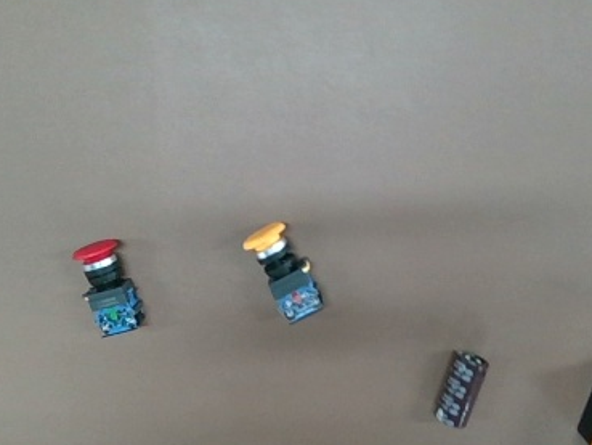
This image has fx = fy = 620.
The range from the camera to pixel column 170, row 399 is 56.3 centimetres.
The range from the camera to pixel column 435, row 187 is 52.4 centimetres.
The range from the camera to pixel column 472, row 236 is 52.9 centimetres.
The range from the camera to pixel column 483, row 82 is 51.0 centimetres.
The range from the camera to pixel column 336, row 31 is 50.7 centimetres.
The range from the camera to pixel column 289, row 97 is 51.7 centimetres.
